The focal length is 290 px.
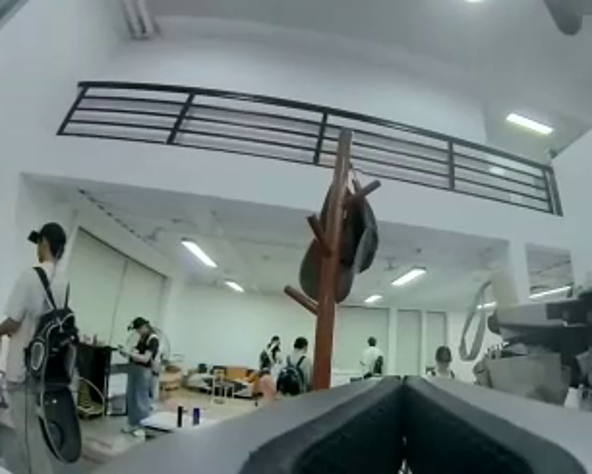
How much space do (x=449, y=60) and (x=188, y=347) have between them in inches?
289.96

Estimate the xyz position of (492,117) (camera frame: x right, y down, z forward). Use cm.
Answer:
(278.8, -185.7, 346.3)

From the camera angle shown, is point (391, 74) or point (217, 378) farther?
point (217, 378)

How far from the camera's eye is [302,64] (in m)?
3.496

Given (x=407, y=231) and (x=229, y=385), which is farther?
(x=229, y=385)

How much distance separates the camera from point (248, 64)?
346.7 cm

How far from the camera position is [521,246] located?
242.9cm

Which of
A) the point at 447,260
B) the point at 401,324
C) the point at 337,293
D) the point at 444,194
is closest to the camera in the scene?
the point at 337,293

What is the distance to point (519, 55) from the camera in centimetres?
278.1

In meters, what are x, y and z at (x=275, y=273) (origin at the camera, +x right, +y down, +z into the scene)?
(-0.373, 0.654, 5.416)

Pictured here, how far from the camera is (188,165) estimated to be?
9.042 feet

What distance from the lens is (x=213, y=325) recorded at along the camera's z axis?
6.722 meters

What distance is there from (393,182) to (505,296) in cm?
254.4

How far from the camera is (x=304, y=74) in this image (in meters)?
3.418

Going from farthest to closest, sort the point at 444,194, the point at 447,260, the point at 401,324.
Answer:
1. the point at 401,324
2. the point at 447,260
3. the point at 444,194

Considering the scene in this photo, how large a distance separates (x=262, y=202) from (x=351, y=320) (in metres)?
4.518

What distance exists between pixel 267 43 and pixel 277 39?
0.477 feet

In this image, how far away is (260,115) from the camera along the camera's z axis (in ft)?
10.160

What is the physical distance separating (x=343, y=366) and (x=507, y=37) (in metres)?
6.740

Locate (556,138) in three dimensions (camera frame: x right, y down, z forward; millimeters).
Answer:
(4101, -1705, 3344)

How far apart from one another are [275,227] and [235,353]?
4.246 m

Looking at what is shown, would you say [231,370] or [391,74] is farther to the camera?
[231,370]

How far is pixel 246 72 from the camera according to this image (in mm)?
3414
